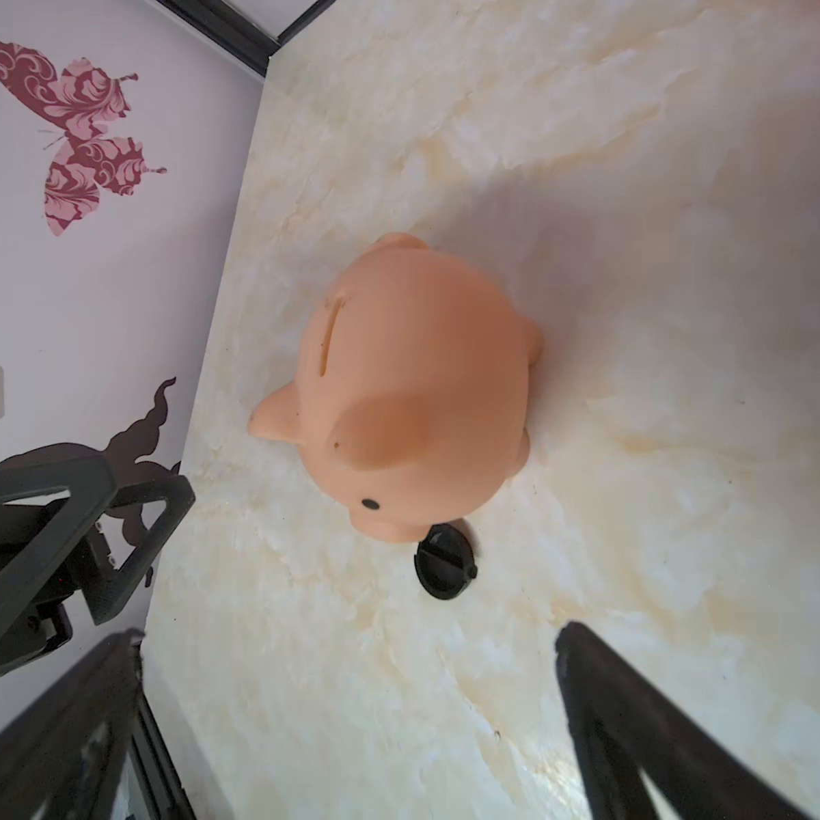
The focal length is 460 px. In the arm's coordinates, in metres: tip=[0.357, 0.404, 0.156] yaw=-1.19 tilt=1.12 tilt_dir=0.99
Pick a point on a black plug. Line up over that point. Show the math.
Black plug: at (445, 561)
Where the gripper would land: (624, 625)
Gap right in the picture ≈ -0.079 m
Gap up in the picture ≈ 0.024 m
Picture right, in the arm's axes = (cos(yaw), sin(yaw)) = (cos(-1.19), sin(-1.19)) = (0.372, -0.928)
Picture up, in the arm's axes = (-sin(yaw), cos(yaw)) = (0.928, 0.372)
Move = gap right × picture right + gap up × picture up = -0.079 × (0.372, -0.928) + 0.024 × (0.928, 0.372) = (-0.007, 0.082) m
Target = tip + move = (0.357, 0.404) + (-0.007, 0.082) = (0.350, 0.486) m
Distance to move = √((-0.007)² + 0.082²) = 0.082 m
Lined up before moving (within 0.02 m)? 0.082 ≥ 0.02, so no
